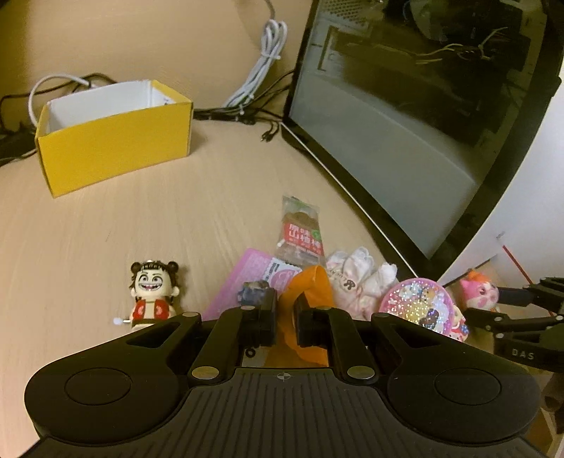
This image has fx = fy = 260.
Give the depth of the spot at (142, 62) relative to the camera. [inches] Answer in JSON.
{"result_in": 13}

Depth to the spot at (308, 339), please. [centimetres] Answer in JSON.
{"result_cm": 10}

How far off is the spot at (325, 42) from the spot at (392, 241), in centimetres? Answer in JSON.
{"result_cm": 29}

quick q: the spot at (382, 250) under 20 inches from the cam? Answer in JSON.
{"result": true}

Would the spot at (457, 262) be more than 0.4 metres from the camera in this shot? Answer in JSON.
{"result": false}

